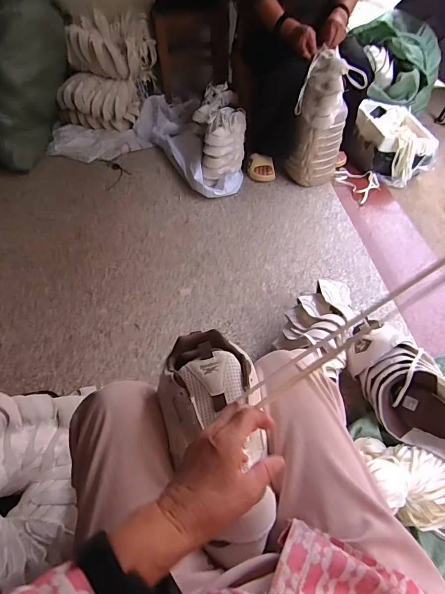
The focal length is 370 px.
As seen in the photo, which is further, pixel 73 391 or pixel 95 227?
pixel 95 227

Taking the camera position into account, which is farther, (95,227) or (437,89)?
(437,89)

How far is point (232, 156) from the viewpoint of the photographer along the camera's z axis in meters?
1.431

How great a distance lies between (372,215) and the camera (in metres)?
1.347

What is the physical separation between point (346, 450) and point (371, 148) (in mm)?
1367

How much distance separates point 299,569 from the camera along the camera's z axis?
12.38 inches

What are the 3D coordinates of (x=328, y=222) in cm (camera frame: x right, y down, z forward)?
(39.0, -27.2, 135.6)

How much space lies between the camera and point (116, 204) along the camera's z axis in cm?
140.5

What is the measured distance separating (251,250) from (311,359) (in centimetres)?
56.1

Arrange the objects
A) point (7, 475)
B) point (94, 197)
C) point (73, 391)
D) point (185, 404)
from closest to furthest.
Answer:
point (185, 404) → point (7, 475) → point (73, 391) → point (94, 197)

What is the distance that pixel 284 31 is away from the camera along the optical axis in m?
1.235

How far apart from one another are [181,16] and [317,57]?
0.950 m

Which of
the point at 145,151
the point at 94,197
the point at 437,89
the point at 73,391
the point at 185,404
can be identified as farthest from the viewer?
the point at 437,89

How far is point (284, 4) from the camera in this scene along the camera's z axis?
4.211 ft

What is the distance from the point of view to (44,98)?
1494mm

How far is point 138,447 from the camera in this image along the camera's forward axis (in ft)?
1.389

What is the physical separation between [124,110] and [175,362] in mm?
1557

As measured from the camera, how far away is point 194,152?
1469 mm

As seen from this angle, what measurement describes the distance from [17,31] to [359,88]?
1.216 m

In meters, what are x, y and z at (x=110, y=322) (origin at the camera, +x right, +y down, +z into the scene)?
(-0.321, 0.072, 1.057)

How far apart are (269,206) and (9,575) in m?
1.242

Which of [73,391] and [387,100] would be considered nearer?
[73,391]

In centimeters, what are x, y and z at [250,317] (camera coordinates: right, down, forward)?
(8.0, 6.0, 106.9)
